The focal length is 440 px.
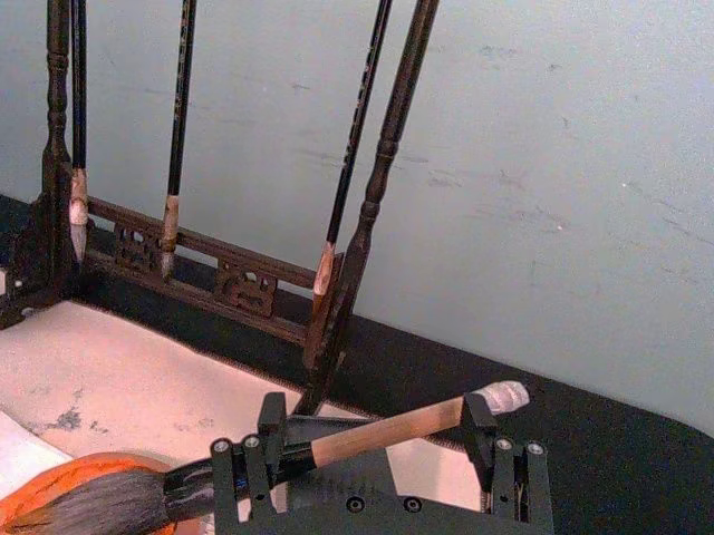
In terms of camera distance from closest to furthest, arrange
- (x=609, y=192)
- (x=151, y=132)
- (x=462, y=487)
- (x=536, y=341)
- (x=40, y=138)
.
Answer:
(x=462, y=487) → (x=609, y=192) → (x=536, y=341) → (x=151, y=132) → (x=40, y=138)

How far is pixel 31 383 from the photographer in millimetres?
299

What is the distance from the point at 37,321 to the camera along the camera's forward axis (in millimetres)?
356

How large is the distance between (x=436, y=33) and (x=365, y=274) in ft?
0.79

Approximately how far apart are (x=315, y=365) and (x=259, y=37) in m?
0.32

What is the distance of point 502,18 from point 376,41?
0.19 metres

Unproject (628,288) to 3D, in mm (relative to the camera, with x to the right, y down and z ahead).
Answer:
(260, 19, 413)

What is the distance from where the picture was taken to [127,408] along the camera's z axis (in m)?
0.30

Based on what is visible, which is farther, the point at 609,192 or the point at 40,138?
the point at 40,138

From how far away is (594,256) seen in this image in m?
0.41

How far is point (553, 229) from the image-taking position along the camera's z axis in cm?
41.3

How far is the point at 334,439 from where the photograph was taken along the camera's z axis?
22.2cm

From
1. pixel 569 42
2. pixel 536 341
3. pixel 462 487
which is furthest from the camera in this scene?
pixel 536 341

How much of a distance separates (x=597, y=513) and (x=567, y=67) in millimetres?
348

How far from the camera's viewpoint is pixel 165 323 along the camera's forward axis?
0.39 meters

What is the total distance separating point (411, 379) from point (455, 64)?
28.7 centimetres

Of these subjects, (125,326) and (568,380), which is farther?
(568,380)

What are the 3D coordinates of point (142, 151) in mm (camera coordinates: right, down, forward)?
(-243, -134, 500)

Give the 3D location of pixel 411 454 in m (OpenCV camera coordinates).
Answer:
(0.041, 0.134, 0.316)

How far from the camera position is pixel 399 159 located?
0.43 m

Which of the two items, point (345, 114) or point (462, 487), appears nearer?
point (462, 487)

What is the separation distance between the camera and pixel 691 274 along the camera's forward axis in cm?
39.5

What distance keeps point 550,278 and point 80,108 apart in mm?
420
